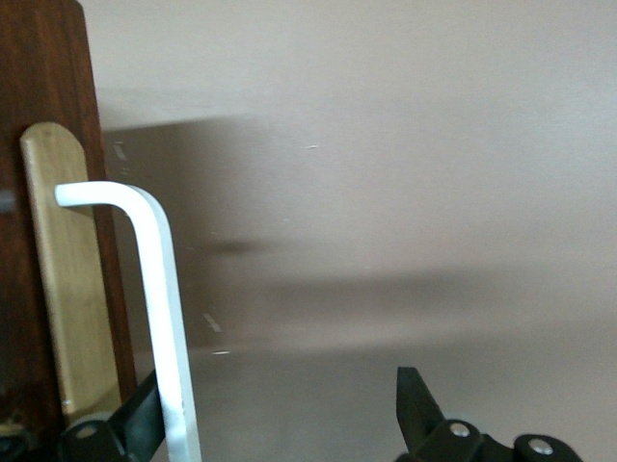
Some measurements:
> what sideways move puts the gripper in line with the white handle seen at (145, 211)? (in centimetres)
The horizontal offset in the image from the tool tip to the white handle seen at (145, 211) is 4.6 cm to the left.
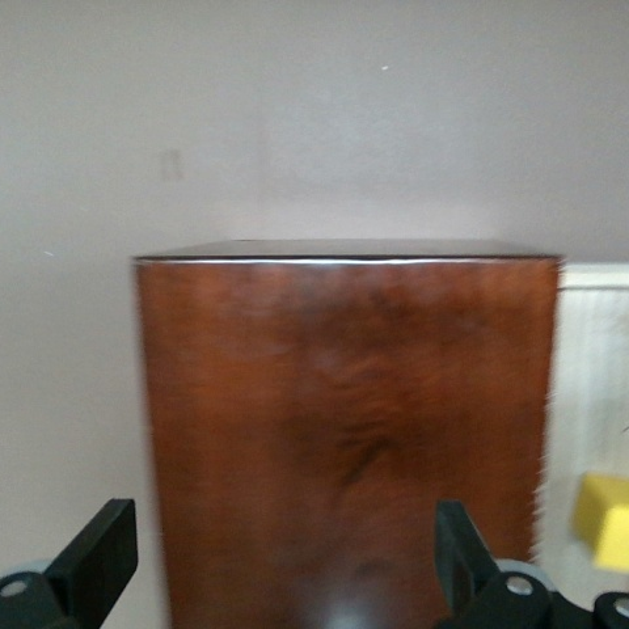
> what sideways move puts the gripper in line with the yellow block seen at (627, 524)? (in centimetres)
The horizontal offset in the image from the tool tip to the yellow block seen at (627, 524) is 22.6 cm to the right.
